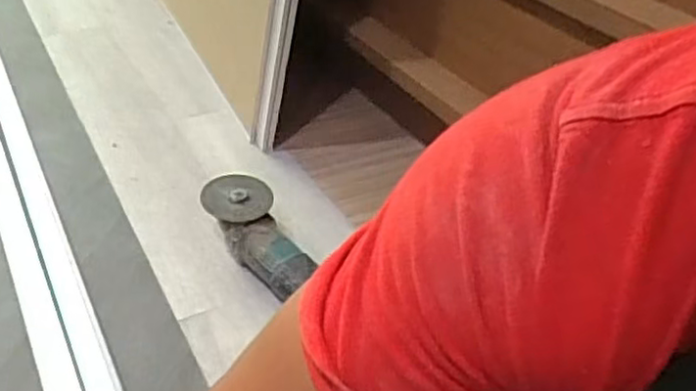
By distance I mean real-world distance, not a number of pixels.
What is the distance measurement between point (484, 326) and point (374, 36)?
1.104m

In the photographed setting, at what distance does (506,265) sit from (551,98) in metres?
0.061

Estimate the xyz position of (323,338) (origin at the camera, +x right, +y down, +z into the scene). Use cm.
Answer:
(-1.2, 6.3, 31.0)

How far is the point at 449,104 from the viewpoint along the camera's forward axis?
126.1 cm

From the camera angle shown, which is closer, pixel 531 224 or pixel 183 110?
pixel 531 224

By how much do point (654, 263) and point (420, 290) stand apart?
0.267 feet

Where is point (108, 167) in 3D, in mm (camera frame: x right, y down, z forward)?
(-410, -47, 1121)

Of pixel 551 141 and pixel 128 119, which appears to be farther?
pixel 128 119

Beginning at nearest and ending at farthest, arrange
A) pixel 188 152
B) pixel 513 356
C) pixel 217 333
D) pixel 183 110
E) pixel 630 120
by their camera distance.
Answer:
pixel 630 120, pixel 513 356, pixel 217 333, pixel 188 152, pixel 183 110

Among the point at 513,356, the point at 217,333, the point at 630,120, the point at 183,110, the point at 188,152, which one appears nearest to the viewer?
the point at 630,120

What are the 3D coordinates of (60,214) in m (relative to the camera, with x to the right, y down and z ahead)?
(-0.430, 0.030, 0.974)

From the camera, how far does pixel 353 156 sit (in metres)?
1.218

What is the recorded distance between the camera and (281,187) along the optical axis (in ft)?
3.531

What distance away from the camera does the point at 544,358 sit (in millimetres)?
250

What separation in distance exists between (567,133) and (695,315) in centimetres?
6.5

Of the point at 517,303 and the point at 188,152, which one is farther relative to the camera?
the point at 188,152

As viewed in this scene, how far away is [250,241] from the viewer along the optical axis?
920mm

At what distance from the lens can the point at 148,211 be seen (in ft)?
3.422

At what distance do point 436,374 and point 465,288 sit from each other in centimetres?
4.8

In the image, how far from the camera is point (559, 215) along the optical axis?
0.237 metres

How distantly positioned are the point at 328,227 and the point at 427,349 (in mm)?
801

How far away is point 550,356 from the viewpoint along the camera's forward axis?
24.8cm

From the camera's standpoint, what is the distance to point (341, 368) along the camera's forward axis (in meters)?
0.303
